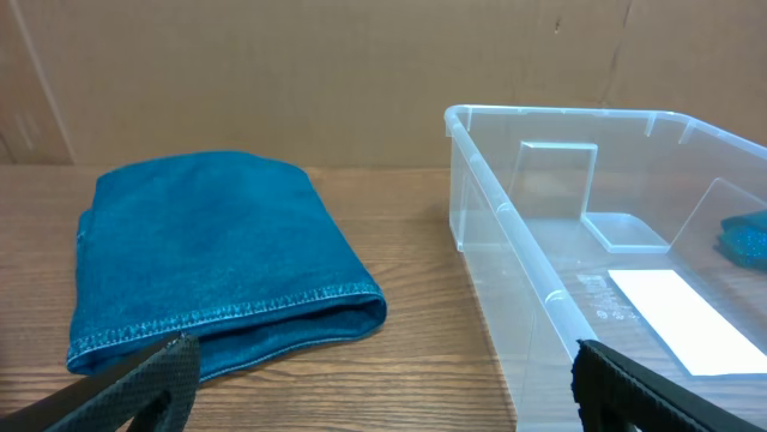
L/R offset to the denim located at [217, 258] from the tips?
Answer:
Left 0.134 m
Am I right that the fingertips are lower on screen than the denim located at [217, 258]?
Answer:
Yes
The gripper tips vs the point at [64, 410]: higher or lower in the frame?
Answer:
Higher
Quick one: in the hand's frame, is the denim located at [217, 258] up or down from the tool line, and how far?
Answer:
Down 0.094 m
